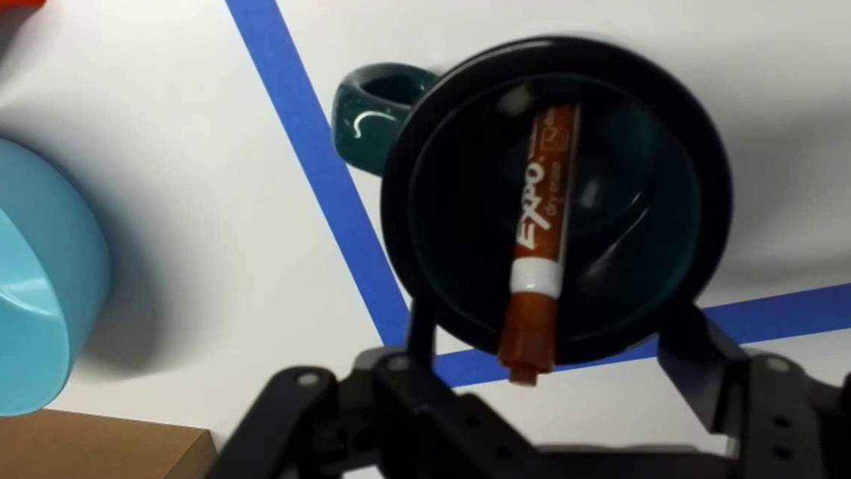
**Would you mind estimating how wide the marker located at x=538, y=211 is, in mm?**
Best guess: 17 millimetres.

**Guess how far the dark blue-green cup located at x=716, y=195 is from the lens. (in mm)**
148 millimetres.

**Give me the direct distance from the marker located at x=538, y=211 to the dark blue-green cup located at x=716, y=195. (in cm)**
About 5.4 centimetres apart.

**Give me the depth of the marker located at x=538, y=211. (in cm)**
Its depth is about 18.1 centimetres.

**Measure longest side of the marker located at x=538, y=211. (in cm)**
Around 9.7 centimetres long.

